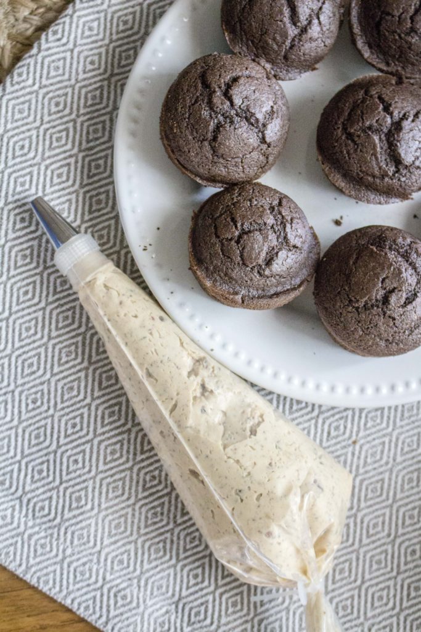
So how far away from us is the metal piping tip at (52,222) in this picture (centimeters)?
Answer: That's 44.9 centimeters.
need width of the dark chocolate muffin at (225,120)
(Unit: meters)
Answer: It measures about 0.064 meters.
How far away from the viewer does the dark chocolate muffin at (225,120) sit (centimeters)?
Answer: Somewhere near 42.4 centimeters.
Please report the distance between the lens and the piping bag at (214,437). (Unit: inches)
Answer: 17.0 inches or so.
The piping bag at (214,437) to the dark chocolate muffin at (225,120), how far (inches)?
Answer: Close to 6.0 inches.
